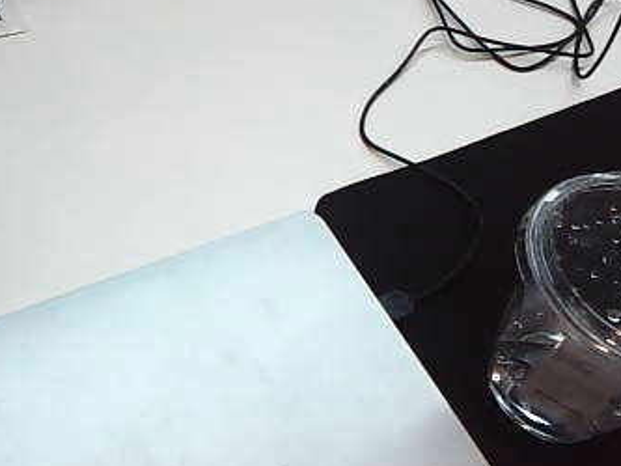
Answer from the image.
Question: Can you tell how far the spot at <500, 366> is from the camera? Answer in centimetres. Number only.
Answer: 40

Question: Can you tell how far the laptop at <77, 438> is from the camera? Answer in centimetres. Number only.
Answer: 36

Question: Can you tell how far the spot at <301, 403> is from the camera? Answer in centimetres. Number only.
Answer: 39

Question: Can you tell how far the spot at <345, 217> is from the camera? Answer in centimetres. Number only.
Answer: 47

